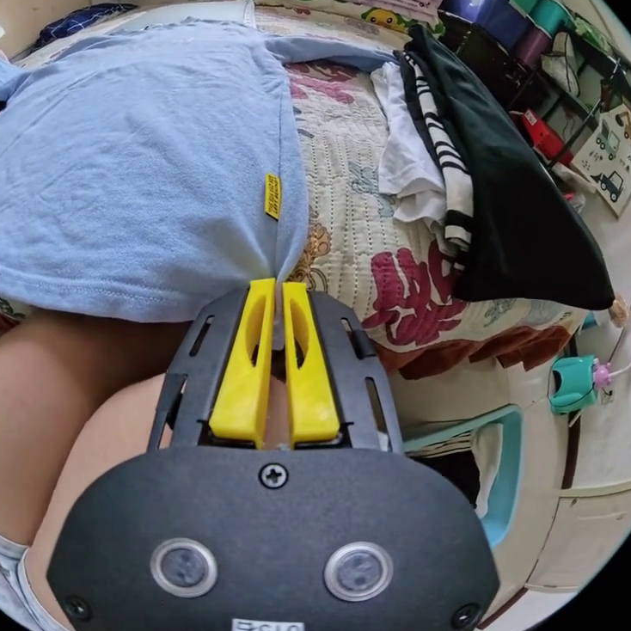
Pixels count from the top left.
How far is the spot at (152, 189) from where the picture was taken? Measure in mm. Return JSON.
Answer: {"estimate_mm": 150}
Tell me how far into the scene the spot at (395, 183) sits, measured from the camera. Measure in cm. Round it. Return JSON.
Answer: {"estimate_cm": 26}
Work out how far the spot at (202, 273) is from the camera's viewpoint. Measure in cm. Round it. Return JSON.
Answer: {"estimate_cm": 16}
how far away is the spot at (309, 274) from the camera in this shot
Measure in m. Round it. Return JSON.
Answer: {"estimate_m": 0.22}
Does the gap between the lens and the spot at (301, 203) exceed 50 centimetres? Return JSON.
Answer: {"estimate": false}
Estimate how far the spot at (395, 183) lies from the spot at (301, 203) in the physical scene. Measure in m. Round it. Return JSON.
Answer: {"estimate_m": 0.13}
